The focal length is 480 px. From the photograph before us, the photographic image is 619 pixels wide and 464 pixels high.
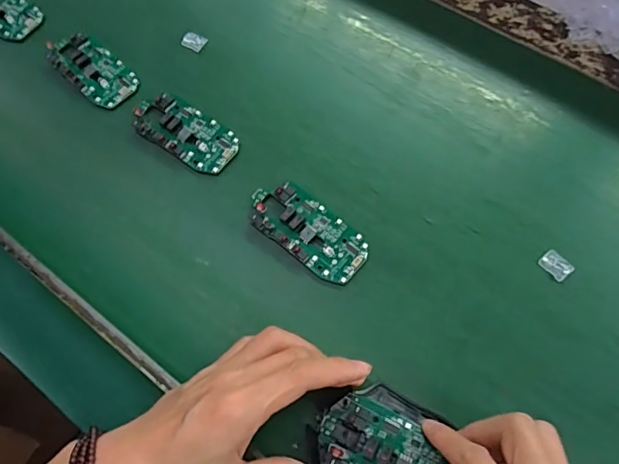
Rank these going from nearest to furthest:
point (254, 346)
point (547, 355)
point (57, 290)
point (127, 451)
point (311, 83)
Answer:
point (127, 451)
point (254, 346)
point (547, 355)
point (57, 290)
point (311, 83)

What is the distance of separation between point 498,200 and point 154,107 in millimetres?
291

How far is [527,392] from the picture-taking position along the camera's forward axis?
1.032 ft

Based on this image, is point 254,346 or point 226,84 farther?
point 226,84

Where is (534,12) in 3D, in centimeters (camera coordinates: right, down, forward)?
(20.2, -19.7, 42.9)

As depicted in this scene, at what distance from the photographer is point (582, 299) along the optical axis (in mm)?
333

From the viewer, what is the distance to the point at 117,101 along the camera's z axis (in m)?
0.414

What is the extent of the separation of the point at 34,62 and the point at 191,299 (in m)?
0.273

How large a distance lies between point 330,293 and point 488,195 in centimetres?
14.6

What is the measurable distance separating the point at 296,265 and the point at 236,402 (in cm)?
11.9

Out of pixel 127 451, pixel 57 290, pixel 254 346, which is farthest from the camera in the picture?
pixel 57 290

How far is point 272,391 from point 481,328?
0.158 m

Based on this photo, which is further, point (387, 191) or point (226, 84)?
point (226, 84)

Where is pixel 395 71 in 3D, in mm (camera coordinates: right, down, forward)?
(75, -140, 418)

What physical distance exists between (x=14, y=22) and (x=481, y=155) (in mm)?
440

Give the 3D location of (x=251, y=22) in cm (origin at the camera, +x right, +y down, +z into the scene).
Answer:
(-5.3, -19.3, 44.1)

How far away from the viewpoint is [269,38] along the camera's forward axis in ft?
1.425

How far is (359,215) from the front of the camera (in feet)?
1.188

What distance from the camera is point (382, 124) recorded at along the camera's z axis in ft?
1.301

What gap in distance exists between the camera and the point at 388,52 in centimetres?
42.6

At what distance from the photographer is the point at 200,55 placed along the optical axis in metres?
0.432

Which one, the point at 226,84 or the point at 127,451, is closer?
the point at 127,451

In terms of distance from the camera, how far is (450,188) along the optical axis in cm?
37.1
